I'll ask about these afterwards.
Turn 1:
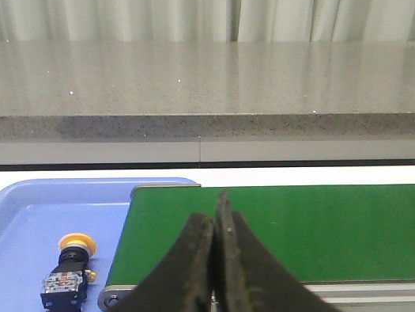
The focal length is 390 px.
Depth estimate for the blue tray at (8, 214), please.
It's 49.4 centimeters away.
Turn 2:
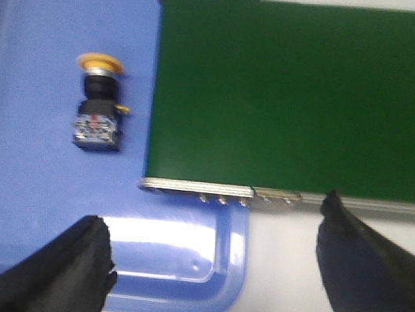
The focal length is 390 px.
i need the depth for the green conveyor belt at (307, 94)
Somewhere near 28.8 centimeters.
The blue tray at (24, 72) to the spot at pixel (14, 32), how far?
Best guess: 4.3 centimeters.
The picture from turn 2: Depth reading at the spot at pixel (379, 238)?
Maybe 9.0 centimeters.
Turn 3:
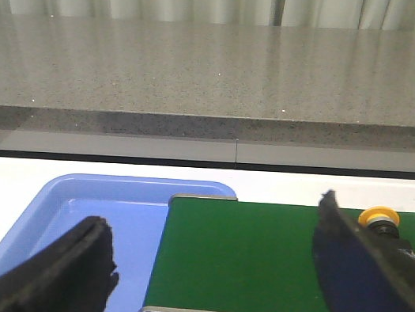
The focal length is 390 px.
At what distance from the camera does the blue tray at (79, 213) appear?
Its depth is about 52.7 centimeters.
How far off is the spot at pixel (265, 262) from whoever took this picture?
Close to 37.2 centimeters.
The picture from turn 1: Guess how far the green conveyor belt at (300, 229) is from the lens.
About 37.8 centimeters from the camera.
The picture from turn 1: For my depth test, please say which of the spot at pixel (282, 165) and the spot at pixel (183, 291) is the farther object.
The farther one is the spot at pixel (282, 165).
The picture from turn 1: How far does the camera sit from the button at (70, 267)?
It's about 38.8 centimeters away.
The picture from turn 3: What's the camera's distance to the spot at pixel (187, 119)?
Roughly 58.7 centimeters.
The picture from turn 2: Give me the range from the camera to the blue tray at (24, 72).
Roughly 36.4 centimeters.
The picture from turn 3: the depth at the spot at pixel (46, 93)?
Somewhere near 63.6 centimeters.
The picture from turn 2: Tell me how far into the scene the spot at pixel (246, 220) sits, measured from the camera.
Roughly 30.4 centimeters.
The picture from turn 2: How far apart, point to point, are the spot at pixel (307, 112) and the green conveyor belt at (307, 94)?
Close to 1.4 centimeters.
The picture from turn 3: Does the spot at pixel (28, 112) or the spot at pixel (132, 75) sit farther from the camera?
Probably the spot at pixel (132, 75).
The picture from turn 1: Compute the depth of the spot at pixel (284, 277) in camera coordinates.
I'd say 7.9 centimeters.
